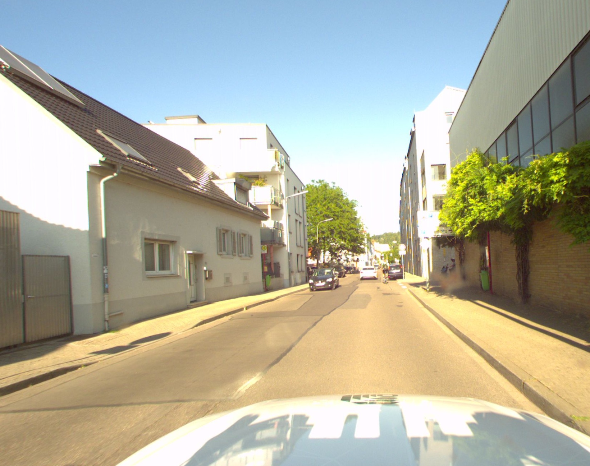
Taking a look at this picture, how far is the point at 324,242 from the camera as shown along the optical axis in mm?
69386

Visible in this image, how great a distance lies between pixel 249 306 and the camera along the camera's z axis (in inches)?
604

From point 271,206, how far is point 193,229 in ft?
37.1

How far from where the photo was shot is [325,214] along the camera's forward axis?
2220 inches

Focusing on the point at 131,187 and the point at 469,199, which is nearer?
the point at 469,199

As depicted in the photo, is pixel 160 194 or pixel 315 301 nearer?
pixel 160 194

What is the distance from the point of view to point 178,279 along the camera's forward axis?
47.0 feet

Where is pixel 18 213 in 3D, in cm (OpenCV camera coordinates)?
(-703, -42, 1088)

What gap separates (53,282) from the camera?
10.1 m

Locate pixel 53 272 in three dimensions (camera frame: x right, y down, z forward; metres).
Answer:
(-5.87, 1.03, 10.06)

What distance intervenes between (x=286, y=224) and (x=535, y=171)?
23297 millimetres

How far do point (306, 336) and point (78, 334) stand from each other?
6329 millimetres

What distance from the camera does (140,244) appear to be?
12.5 m

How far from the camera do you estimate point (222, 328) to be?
1060cm

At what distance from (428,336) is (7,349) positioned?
910 cm

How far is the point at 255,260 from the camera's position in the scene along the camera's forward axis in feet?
71.5

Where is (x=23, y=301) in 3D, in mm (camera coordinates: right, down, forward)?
(-6004, 1600, 9231)

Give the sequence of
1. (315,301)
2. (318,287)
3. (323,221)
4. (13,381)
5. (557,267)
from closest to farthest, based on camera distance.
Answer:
1. (13,381)
2. (557,267)
3. (315,301)
4. (318,287)
5. (323,221)

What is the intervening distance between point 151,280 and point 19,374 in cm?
593

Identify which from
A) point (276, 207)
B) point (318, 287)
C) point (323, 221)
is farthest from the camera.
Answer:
point (323, 221)

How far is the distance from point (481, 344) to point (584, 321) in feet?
8.65

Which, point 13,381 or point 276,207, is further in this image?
point 276,207

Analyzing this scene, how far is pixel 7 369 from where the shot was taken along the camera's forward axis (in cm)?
778
